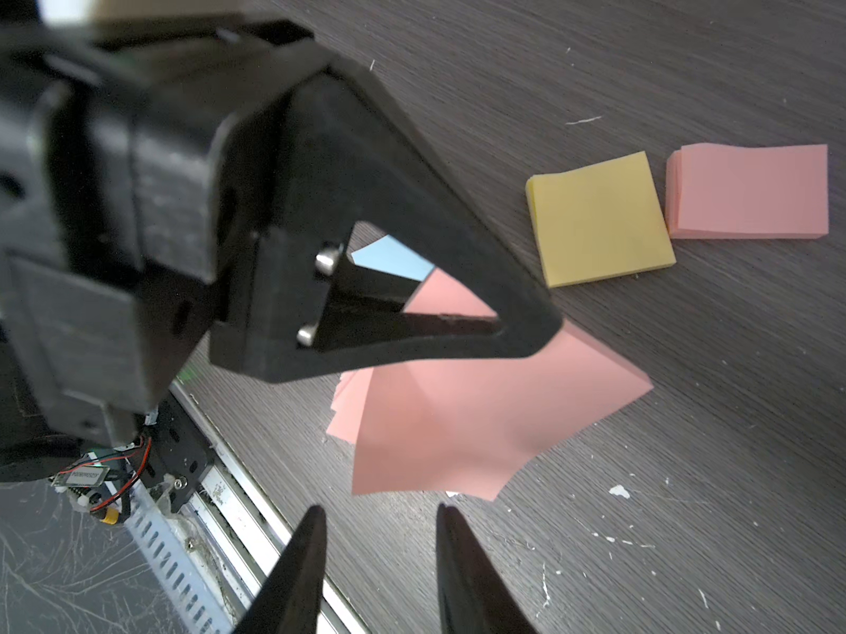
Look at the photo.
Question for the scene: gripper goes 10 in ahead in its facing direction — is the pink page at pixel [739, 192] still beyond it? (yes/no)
No

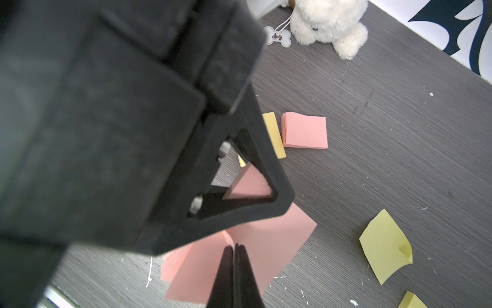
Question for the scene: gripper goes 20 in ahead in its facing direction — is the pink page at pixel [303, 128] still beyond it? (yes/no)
No

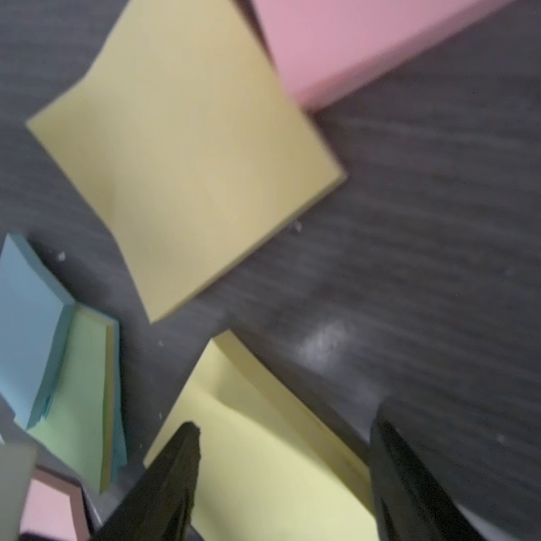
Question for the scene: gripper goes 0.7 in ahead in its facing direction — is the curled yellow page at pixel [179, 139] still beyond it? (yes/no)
Yes

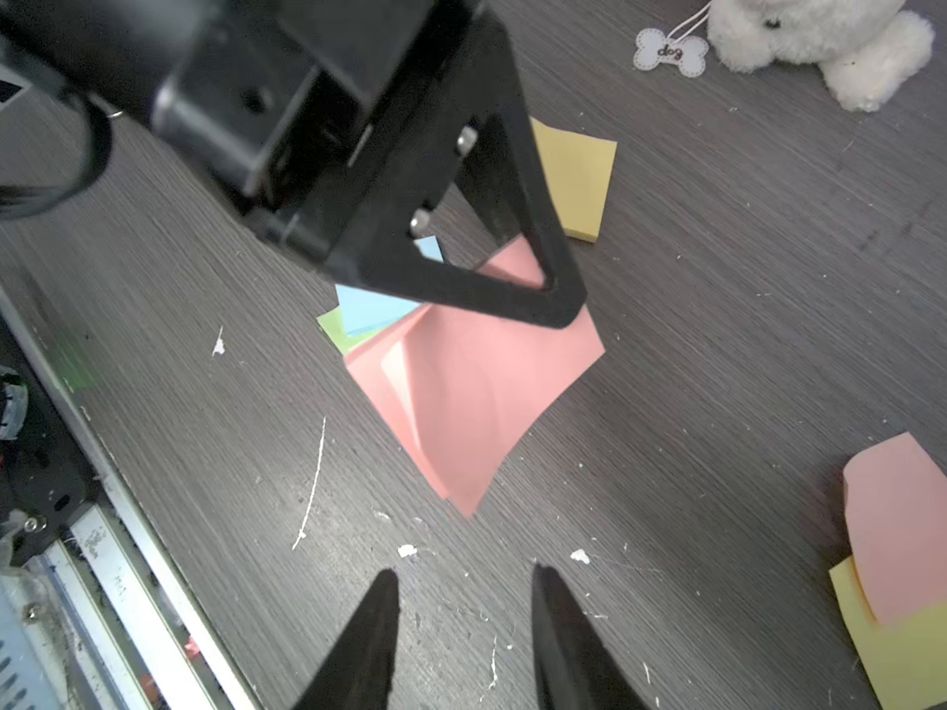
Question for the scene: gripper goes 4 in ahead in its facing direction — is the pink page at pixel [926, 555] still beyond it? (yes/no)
No

